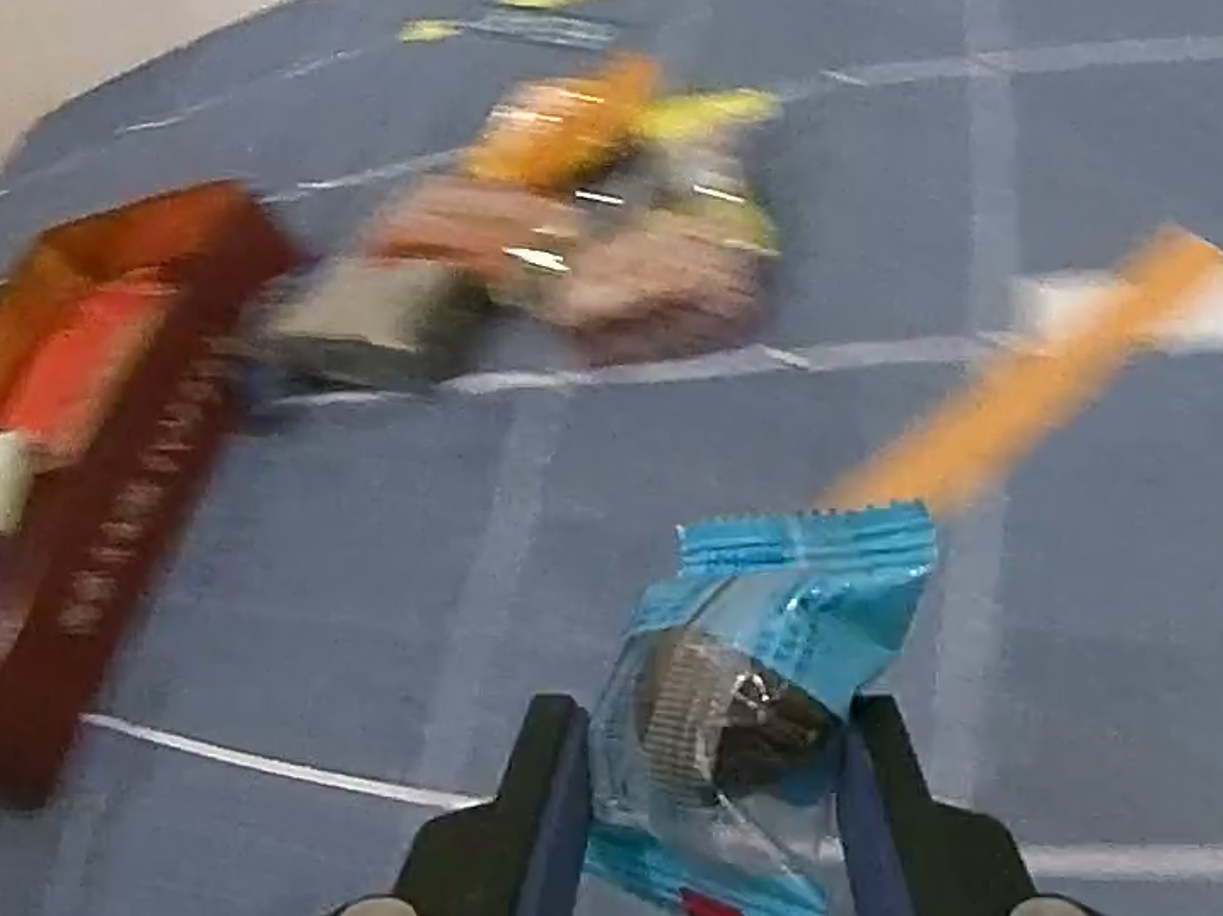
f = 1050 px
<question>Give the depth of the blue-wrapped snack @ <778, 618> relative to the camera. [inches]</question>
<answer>4.5 in or so.</answer>
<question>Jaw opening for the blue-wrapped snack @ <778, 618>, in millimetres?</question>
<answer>Around 27 mm, I'd say.</answer>
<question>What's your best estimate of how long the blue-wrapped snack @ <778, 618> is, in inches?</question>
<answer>1.9 in.</answer>
